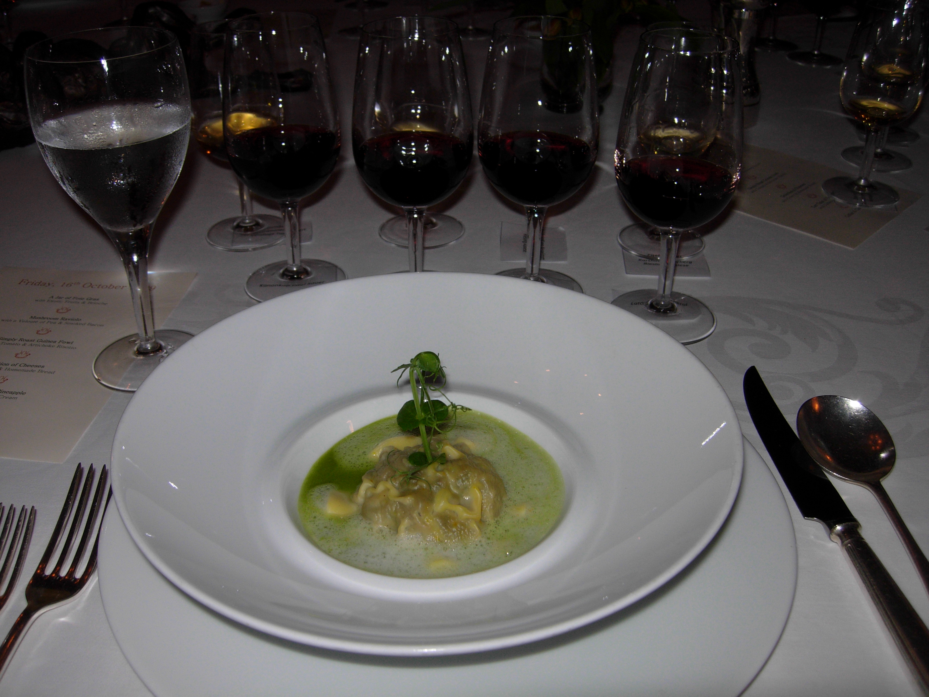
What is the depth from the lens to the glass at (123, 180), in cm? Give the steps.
Edges: (98, 28), (136, 390)
True size parallel to the image plane ≈ 17.9 cm
Size in pixels = sqrt((136 - 98)^2 + (390 - 28)^2) = 364 px
Focal length ≈ 960 px
Distance from the camera = focal length * true size / size in pixels = 960 * 17.9 / 364 = 47.2 cm
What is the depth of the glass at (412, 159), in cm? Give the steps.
Edges: (412, 16), (412, 272)
True size parallel to the image plane ≈ 14.5 cm
Size in pixels = 272 - 16 = 256 px
Distance from the camera = focal length * true size / size in pixels = 960 * 14.5 / 256 = 54.4 cm
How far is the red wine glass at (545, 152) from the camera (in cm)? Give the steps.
Edges: (536, 15), (536, 281)
True size parallel to the image plane ≈ 15.1 cm
Size in pixels = 281 - 15 = 266 px
Distance from the camera = focal length * true size / size in pixels = 960 * 15.1 / 266 = 54.5 cm
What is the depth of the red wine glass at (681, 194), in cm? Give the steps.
Edges: (700, 29), (650, 322)
True size parallel to the image plane ≈ 16.0 cm
Size in pixels = sqrt((700 - 650)^2 + (322 - 29)^2) = 297 px
Distance from the camera = focal length * true size / size in pixels = 960 * 16.0 / 297 = 51.7 cm
